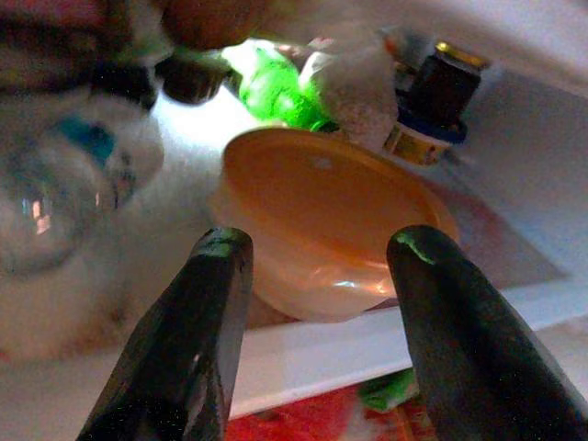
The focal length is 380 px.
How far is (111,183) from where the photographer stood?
0.611 feet

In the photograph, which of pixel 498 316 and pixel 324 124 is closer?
pixel 498 316

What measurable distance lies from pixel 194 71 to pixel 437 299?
0.924 feet

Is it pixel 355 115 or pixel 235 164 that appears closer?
pixel 235 164

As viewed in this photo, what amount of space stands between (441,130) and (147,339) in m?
0.383

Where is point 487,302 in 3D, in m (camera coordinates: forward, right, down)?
(0.066, 0.034, 0.015)

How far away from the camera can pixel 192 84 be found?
0.305 meters

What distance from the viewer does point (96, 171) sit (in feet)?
0.585

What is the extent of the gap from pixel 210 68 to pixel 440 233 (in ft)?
0.887

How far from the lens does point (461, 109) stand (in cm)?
38.6

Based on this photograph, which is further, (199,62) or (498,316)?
(199,62)

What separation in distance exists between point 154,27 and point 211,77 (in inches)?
2.77

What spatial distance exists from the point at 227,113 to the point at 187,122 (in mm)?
43

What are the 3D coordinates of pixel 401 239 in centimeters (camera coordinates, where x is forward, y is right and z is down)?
(9.0, 2.5, 0.5)

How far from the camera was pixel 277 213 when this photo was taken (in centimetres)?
16.8

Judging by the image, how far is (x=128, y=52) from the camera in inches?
9.61

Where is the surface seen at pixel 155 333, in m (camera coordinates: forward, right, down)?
(0.062, -0.024, 0.019)

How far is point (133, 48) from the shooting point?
244mm

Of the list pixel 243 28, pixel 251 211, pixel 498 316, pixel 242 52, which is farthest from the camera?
pixel 242 52

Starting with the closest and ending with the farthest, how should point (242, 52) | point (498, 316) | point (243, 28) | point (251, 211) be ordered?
point (498, 316) < point (251, 211) < point (243, 28) < point (242, 52)

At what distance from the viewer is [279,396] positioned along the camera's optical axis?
0.153m

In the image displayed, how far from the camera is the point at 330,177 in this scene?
218mm

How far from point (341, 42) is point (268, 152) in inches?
6.72
